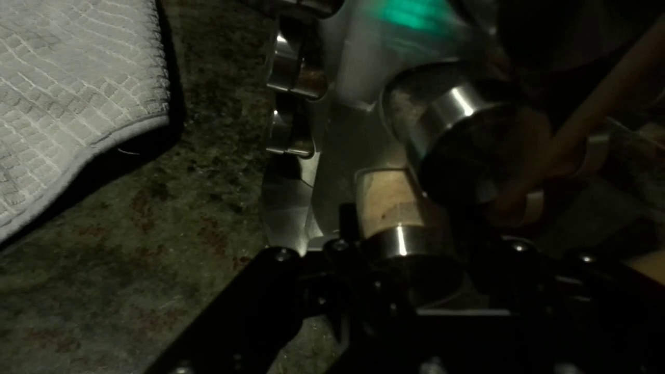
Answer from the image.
<question>Taking depth into account, what's the distance between the surface at (215, 230) and the counter at (207, 208)? In meters, please. A rough figure will do. Leave out the unit.</question>
<answer>0.02</answer>
<question>How much further away from here is the surface at (132, 131) than the surface at (391, 237)? In meters, please. A rough figure will do. Leave out the unit.</question>
<answer>0.16</answer>
<question>Depth estimate for the counter at (207, 208), please. In meters, please. A rough figure will do. Leave out the unit.</question>
<answer>0.31</answer>
<question>Could you estimate how far the surface at (95, 64) is from the camera? In meters, please. A rough figure will do. Leave out the unit.</question>
<answer>0.34</answer>
<question>what depth is the surface at (106, 210) at
In meters, please. A rough figure will do. Leave out the unit.</question>
<answer>0.29</answer>
<question>the depth at the surface at (49, 256)? In meters, please. A rough figure will do. Leave out the unit.</question>
<answer>0.26</answer>
